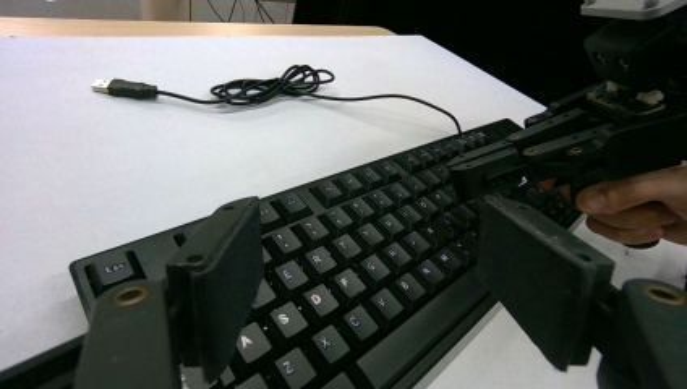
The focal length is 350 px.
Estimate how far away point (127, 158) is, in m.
0.23
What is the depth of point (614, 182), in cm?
19.7
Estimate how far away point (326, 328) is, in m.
0.16
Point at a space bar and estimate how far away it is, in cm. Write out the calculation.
Location: (389, 360)
Opposite edges: (413, 317), (435, 344)
Size in pixels = √((435 − 413)² + (344 − 317)²) = 35 px
Real size ≈ 1.6 cm
Depth = focal length × real size ÷ size in pixels = 350 × 1.6 ÷ 35 = 16.0 cm
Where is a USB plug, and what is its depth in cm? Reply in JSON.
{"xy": [120, 88], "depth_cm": 27.5}
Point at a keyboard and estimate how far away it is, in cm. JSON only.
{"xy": [373, 297], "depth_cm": 17.8}
